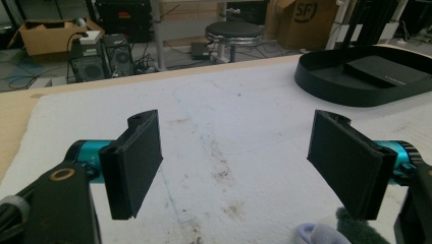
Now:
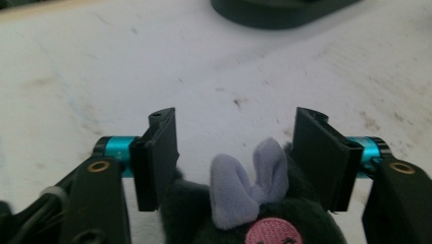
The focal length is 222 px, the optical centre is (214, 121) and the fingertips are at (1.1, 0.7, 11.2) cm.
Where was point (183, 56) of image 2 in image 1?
[280, 117]
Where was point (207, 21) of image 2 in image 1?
[294, 94]
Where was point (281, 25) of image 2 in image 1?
[359, 103]
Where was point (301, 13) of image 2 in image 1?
[376, 96]
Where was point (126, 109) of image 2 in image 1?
[242, 148]
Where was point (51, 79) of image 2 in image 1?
[186, 120]
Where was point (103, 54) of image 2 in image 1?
[219, 108]
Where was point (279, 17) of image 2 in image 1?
[357, 97]
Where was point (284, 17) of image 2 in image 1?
[362, 97]
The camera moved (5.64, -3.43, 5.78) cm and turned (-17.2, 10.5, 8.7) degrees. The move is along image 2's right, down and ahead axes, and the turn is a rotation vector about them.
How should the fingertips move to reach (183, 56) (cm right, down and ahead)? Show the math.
Match in image 1: (280, 117)
Lens distortion: small
With the camera's turn undone = (280, 117) rotated by (17.2, -10.5, -8.7) degrees = (233, 42)
Disparity in x = 233 − 183 = 50 px
Pixels from centre = 233 − 214 = 19 px
Depth = (focal length × move right − pixels from centre × move ahead) ÷ disparity = (222 × 5.64 − 19 × 5.78) ÷ 50 = (1252.08 − 109.82) ÷ 50 = 1142.26 ÷ 50 = 22.8 cm
Right of the camera = (x − centre x) × depth ÷ focal length = (183 − 214) × 22.8 ÷ 222 = -3.2 cm
Down from the camera = (y − centre y) × depth ÷ focal length = (56 − 121) × 22.8 ÷ 222 = -6.7 cm
Offset = (right, down, depth) − fingertips = (-3.2, -6.7, 22.8) − (1.1, 0.7, 11.2) = (-4.3, -7.4, 11.6) cm
Between the fingers? no
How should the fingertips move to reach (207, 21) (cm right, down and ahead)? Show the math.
Match in image 1: (294, 94)
Lens distortion: small
With the camera's turn undone = (294, 94) rotated by (17.2, -10.5, -8.7) degrees = (245, 15)
Disparity in x = 245 − 207 = 38 px
Pixels from centre = 245 − 214 = 31 px
Depth = (focal length × move right − pixels from centre × move ahead) ÷ disparity = (222 × 5.64 − 31 × 5.78) ÷ 38 = (1252.08 − 179.18) ÷ 38 = 1072.9 ÷ 38 = 28.2 cm
Right of the camera = (x − centre x) × depth ÷ focal length = (207 − 214) × 28.2 ÷ 222 = -0.9 cm
Down from the camera = (y − centre y) × depth ÷ focal length = (21 − 121) × 28.2 ÷ 222 = -12.7 cm
Offset = (right, down, depth) − fingertips = (-0.9, -12.7, 28.2) − (1.1, 0.7, 11.2) = (-2.0, -13.4, 17.0) cm
Between the fingers? no
